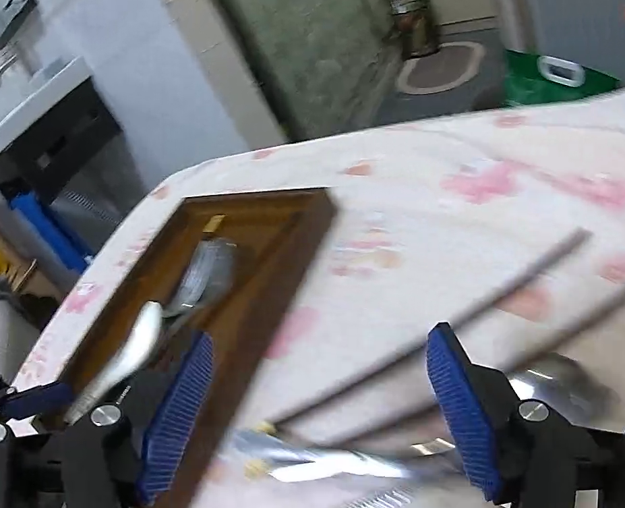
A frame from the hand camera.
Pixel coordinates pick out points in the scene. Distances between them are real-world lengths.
spatial distance point [180, 411] to point [185, 9] ... 90.3 centimeters
line length point [245, 351] to point [36, 258] ... 131.1 centimeters
farther from lens, point [245, 351] or point [381, 103] ... Point [381, 103]
closest between point [224, 154] and point [325, 498] ... Point [325, 498]
point [36, 258] vs point [180, 411] nearer ... Point [180, 411]
depth at point [185, 9] ... 75.5 centimeters
point [325, 498] → point [381, 103] length ... 167.2 centimeters
